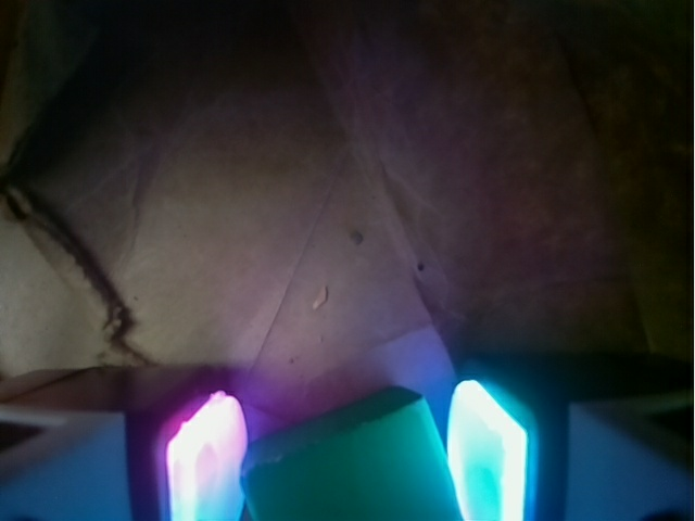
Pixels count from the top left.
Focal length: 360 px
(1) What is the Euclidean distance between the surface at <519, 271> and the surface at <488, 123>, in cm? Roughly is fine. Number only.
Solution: 3
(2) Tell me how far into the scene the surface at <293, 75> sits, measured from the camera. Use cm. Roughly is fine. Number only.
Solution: 7
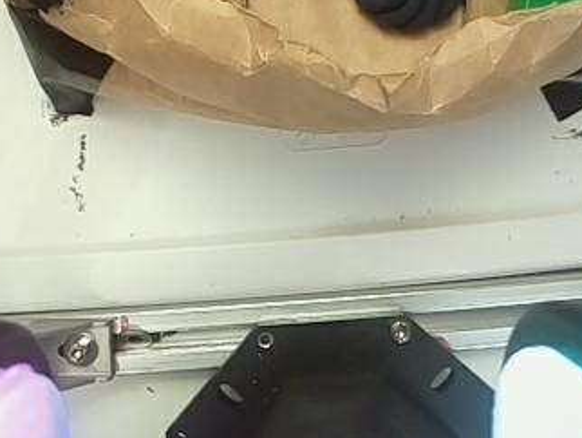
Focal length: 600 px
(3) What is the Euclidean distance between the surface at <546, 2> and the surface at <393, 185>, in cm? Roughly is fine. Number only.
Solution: 11
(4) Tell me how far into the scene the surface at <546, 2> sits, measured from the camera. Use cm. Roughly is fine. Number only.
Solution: 26
